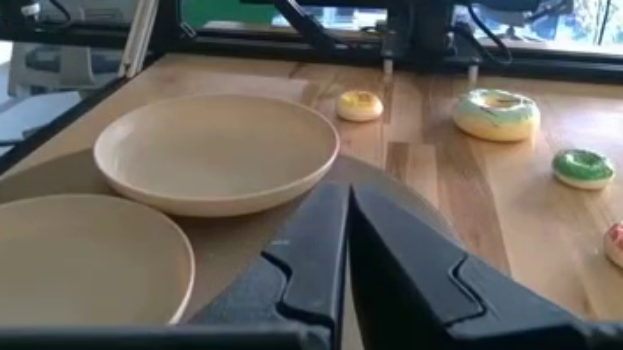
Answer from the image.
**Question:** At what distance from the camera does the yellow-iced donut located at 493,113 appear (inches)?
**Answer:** 22.1 in.

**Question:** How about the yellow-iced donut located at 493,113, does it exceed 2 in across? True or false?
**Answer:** True.

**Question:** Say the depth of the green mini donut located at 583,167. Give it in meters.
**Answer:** 0.475 m.

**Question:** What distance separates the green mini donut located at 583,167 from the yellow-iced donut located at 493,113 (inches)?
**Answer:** 4.2 in.

